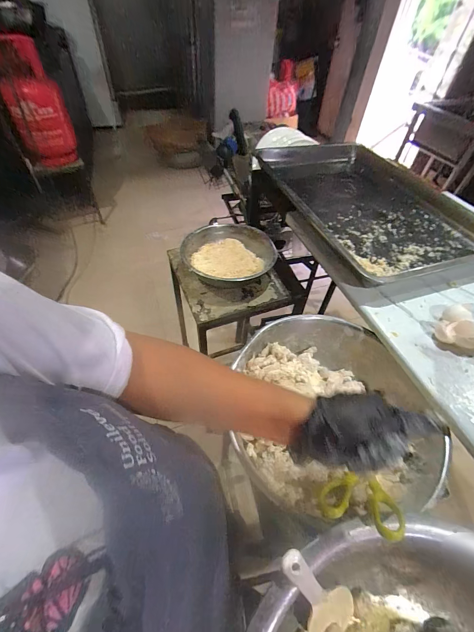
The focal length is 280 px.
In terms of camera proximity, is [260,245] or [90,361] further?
[260,245]

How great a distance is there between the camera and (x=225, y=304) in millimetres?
684

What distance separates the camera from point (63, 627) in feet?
0.446

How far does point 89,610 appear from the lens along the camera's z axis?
0.479ft

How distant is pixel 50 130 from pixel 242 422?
2.145 m

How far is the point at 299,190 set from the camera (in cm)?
97.0

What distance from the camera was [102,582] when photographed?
15.5 centimetres

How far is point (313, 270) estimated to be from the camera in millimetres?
1289

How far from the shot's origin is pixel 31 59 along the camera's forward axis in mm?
1402

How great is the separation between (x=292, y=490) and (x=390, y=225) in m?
0.621

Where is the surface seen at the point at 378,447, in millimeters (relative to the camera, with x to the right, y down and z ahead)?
(126, 117, 250)

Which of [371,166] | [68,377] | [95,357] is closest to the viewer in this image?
[68,377]

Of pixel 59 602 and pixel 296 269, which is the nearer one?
pixel 59 602

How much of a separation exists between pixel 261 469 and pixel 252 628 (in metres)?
0.146

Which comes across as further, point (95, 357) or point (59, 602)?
point (95, 357)

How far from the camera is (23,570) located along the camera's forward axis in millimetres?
136

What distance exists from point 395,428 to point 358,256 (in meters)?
0.407

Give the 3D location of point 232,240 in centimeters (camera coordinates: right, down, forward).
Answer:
(-1.4, -22.1, 82.0)

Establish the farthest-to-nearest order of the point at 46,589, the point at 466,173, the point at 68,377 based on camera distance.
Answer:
the point at 466,173, the point at 68,377, the point at 46,589

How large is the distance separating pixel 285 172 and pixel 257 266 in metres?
0.381

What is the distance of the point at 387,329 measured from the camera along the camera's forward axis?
0.472 m

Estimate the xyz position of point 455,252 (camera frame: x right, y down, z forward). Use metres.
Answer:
(0.482, -0.141, 0.618)

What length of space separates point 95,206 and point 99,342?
2.287 m
